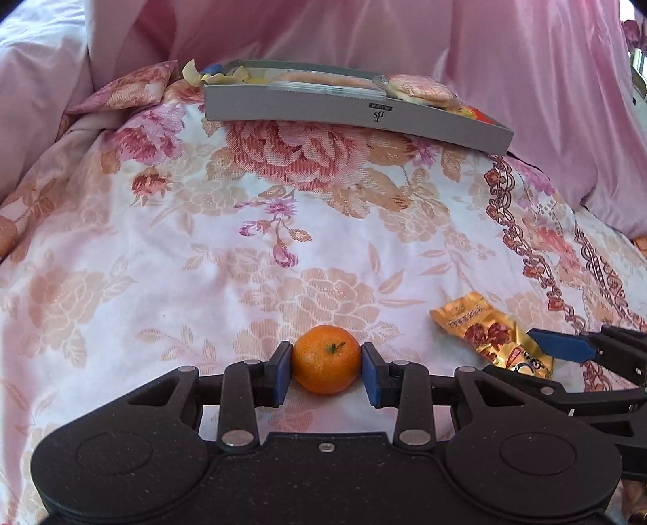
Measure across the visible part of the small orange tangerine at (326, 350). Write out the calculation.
Real size ≈ 3.3 cm
Endpoints: (324, 395), (328, 325)
Size in the image = √((328 - 324)² + (395 - 325)²) = 70 px
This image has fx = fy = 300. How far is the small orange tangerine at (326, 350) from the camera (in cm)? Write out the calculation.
Depth = focal length · real size / size in the image = 300 · 3.3 / 70 = 14.1 cm
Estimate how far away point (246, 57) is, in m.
0.40
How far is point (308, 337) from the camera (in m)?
0.14
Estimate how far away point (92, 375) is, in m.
0.12
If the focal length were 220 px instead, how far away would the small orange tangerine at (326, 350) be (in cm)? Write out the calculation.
Depth = focal length · real size / size in the image = 220 · 3.3 / 70 = 10.4 cm
